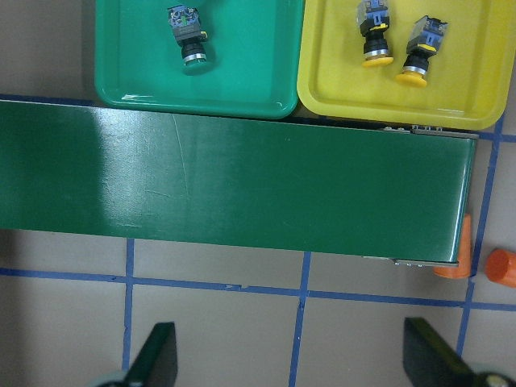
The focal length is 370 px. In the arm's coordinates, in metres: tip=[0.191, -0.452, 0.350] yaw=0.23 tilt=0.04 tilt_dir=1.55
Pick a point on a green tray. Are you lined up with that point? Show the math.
Green tray: at (251, 46)
Spot straight below the gripper: (268, 223)
Gap right in the image ≈ -0.015 m
Gap up in the image ≈ 0.222 m
Image right, in the arm's axes = (cos(yaw), sin(yaw)) = (cos(0.23), sin(0.23)) = (0.974, 0.228)
Image up, in the arm's axes = (-sin(yaw), cos(yaw)) = (-0.228, 0.974)
Move = gap right · image right + gap up · image up = -0.015 · (0.974, 0.228) + 0.222 · (-0.228, 0.974) = (-0.065, 0.213) m
Goal = tip + move = (0.191, -0.452) + (-0.065, 0.213) = (0.126, -0.239) m
Length of the move = √((-0.065)² + 0.213²) = 0.223 m
Lined up (within 0.02 m)? 0.223 ≥ 0.02, so no
